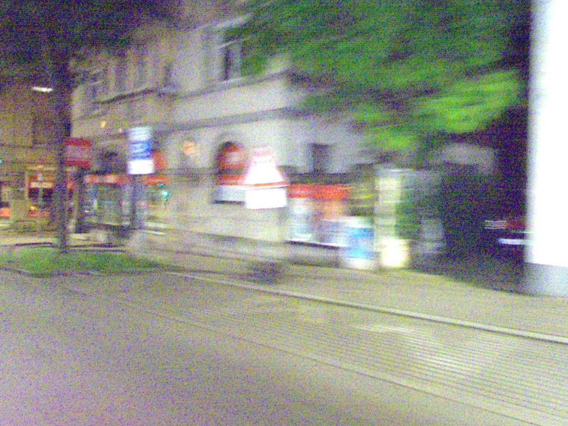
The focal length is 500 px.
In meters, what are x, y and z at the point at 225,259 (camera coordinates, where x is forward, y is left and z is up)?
(13.06, 1.46, -1.16)

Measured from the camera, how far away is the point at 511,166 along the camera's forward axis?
16859mm

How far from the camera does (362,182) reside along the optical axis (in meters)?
9.95

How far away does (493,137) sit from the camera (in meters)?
15.6

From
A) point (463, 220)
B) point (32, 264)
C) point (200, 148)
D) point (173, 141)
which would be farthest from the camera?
point (173, 141)

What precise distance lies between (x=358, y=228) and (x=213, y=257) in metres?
5.02

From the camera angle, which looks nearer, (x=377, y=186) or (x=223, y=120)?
(x=377, y=186)

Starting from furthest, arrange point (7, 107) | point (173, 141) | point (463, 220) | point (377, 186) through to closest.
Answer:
point (7, 107) > point (173, 141) > point (463, 220) > point (377, 186)

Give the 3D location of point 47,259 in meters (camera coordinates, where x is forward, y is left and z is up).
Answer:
(12.53, 5.55, -1.05)

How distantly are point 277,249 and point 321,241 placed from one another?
4.03 feet

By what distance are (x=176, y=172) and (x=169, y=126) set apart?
4.47 ft

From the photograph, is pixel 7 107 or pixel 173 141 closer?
pixel 173 141

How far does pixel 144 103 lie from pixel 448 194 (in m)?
9.31

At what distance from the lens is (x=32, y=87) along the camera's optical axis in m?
30.8

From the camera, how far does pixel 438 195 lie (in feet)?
34.7

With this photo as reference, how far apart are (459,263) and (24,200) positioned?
91.0 feet

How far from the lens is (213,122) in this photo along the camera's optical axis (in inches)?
533

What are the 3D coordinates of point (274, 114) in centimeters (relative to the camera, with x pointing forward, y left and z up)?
(1169, 21, 224)

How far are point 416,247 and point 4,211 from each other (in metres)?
28.1

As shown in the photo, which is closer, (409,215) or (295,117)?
(409,215)

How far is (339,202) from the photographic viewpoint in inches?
429

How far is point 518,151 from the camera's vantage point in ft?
55.8

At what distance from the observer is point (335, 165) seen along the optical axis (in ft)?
41.9
